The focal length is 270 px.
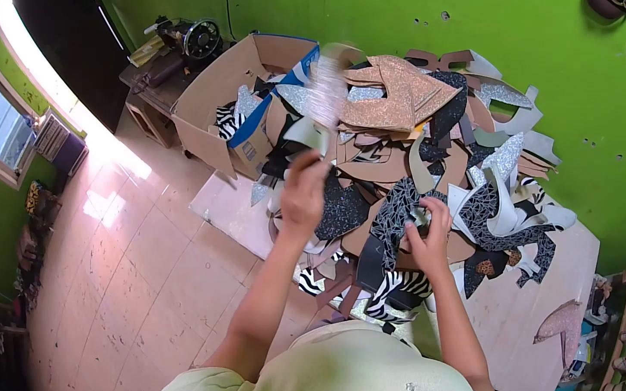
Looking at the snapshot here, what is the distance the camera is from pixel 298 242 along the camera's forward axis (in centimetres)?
38.7

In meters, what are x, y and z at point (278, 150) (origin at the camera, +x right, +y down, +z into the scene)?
(-0.081, -0.105, 0.612)

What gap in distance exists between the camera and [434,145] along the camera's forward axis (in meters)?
0.503

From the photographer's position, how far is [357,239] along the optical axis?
0.528 meters

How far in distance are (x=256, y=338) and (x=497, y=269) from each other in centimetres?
57.5

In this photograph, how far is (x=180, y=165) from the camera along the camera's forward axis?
61.37 inches

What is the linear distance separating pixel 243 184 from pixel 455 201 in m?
0.512

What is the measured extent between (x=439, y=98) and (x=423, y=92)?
3.7cm

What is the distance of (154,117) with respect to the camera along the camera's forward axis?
4.477ft

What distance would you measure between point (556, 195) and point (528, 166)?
11.65 inches

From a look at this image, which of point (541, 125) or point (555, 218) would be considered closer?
point (541, 125)

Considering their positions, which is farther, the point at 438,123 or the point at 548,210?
the point at 548,210

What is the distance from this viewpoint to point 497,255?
516 millimetres

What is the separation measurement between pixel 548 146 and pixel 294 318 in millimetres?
1287

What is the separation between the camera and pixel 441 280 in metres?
0.377

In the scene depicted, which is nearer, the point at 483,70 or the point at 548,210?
the point at 483,70

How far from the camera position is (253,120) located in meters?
0.544

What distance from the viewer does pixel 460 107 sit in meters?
0.503

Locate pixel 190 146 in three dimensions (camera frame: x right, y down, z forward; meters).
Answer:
(-0.317, -0.127, 0.628)

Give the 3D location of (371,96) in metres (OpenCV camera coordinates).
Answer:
(0.127, -0.228, 0.568)

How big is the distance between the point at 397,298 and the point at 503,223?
28.1cm
